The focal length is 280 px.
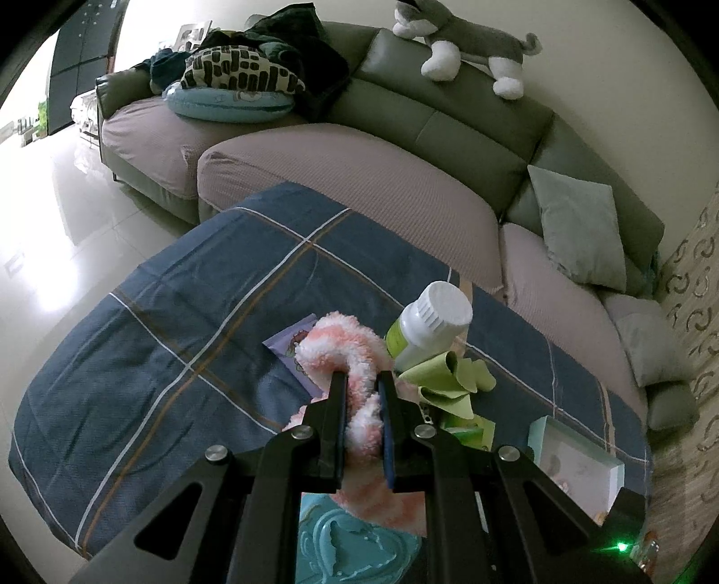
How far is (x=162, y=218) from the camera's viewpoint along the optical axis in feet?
2.671

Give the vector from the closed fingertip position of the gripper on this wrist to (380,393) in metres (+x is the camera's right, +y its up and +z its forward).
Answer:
(0.009, 0.002, -0.029)

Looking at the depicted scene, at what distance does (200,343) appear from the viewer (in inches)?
8.63

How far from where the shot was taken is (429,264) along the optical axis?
0.420 meters

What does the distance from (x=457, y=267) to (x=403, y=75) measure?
2.746ft

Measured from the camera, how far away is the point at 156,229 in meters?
0.782

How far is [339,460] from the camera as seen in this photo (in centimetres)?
7.0

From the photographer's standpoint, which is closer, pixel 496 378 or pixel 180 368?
pixel 180 368

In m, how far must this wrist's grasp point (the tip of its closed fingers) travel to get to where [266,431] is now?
0.122

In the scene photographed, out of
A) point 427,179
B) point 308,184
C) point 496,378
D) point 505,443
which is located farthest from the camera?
point 427,179

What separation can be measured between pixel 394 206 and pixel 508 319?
0.300m

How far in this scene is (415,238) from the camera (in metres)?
0.472

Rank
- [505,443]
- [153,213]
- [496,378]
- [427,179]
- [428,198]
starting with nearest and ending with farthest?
[505,443], [496,378], [428,198], [427,179], [153,213]

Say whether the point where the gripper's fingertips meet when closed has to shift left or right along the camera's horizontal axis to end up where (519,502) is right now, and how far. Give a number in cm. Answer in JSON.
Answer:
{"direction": "right", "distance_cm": 3.8}

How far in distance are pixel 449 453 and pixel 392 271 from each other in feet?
1.057

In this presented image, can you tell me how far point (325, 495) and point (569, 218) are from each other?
928 mm

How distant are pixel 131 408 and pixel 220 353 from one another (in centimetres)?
10.0

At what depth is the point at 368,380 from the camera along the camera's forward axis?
0.109 metres

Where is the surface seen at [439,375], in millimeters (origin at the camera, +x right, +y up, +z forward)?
(76, -64, 247)

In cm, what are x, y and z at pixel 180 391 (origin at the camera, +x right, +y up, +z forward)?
(-14.9, -7.0, 18.8)

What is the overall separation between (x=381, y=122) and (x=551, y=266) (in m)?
0.726

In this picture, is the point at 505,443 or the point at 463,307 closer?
the point at 463,307

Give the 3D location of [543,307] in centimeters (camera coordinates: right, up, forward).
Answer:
(41.1, 0.2, 51.3)

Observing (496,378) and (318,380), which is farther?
(496,378)

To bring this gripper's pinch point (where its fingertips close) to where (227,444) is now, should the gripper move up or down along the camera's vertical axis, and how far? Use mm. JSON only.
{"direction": "down", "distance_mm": 72}

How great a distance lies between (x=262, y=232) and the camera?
324 millimetres

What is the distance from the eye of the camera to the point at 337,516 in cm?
11.6
